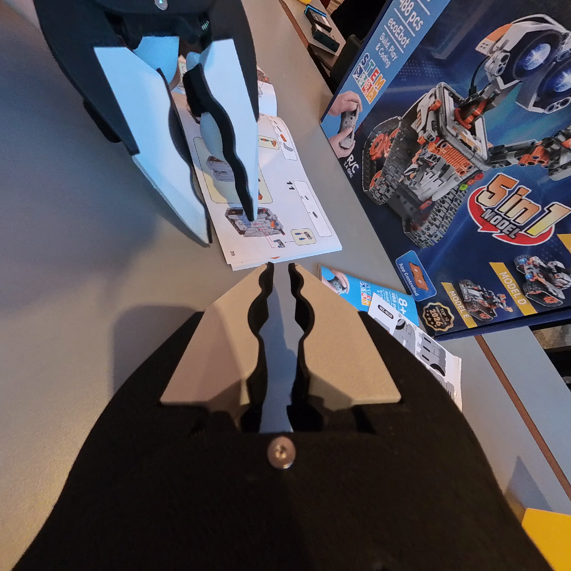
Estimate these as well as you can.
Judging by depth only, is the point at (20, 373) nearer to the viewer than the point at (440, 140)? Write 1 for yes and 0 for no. 1
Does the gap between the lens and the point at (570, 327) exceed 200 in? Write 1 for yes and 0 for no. 0
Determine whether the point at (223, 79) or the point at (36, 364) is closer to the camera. The point at (36, 364).
